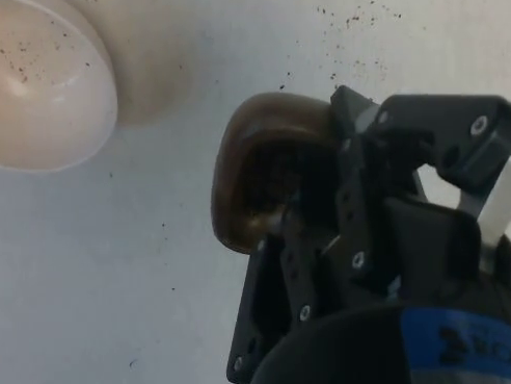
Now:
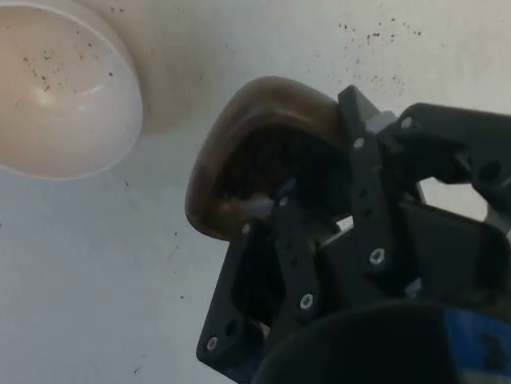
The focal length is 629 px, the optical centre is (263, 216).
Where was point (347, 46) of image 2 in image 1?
[326, 30]
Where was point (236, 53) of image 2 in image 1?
[214, 40]
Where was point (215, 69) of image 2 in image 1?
[193, 57]
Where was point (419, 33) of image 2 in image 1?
[399, 16]
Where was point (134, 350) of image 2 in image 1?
[128, 341]
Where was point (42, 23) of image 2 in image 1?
[15, 14]
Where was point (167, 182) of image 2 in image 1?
[152, 173]
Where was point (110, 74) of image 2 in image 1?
[87, 64]
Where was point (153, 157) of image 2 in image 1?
[135, 148]
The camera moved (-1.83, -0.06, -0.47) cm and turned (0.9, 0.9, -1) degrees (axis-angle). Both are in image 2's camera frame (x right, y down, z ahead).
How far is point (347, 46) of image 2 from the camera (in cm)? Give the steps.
In image 1: (326, 30)
Lens distortion: small
Without the rotation = (326, 30) rotated by (-0.9, -0.9, 1) degrees = (319, 42)
Parallax in x = 319 - 347 = -28 px
Pixels from centre = 319 - 263 = 56 px
Depth = (focal length * move right - pixels from centre * move ahead) / parallax = (629 * (-1.83) - 56 * (-0.47)) / (-28) = (-1151.07 - (-26.32)) / (-28) = -1124.75 / (-28) = 40.2 cm
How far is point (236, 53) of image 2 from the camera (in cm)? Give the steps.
In image 1: (214, 40)
Lens distortion: small
Without the rotation = (214, 40) rotated by (-0.9, -0.9, 1) degrees = (207, 49)
Parallax in x = 207 - 236 = -29 px
Pixels from centre = 207 - 263 = -56 px
Depth = (focal length * move right - pixels from centre * move ahead) / parallax = (629 * (-1.83) - (-56) * (-0.47)) / (-29) = (-1151.07 - 26.32) / (-29) = -1177.39 / (-29) = 40.6 cm
